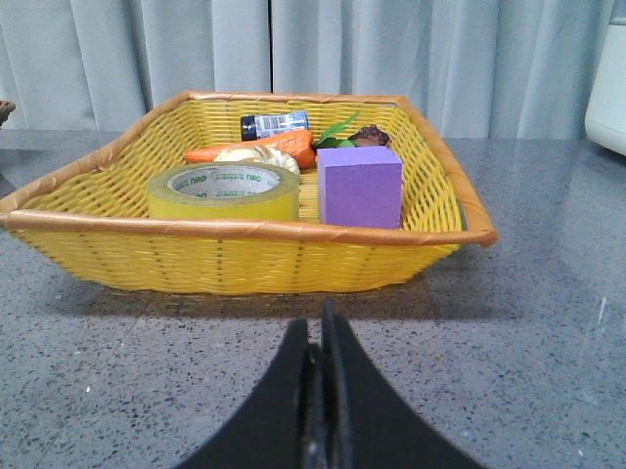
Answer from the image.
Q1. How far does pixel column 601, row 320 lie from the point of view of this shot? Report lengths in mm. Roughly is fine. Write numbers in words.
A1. two hundred ninety-five millimetres

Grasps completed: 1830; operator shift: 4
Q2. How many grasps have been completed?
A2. 1830 grasps have been completed.

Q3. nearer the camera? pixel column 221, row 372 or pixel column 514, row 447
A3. pixel column 514, row 447

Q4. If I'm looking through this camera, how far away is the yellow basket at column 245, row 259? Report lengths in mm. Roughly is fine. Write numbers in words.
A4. two hundred eighty-nine millimetres

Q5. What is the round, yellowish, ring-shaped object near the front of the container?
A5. It is a roll of tape.

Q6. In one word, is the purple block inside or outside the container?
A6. Inside

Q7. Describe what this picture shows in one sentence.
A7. A yellow basket holding a roll of tape, a purple block, a carrot and other small items sits on a speckled surface, with a dark gripper in the foreground.

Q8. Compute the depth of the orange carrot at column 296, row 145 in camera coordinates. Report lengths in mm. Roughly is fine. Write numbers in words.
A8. five hundred twenty-three millimetres

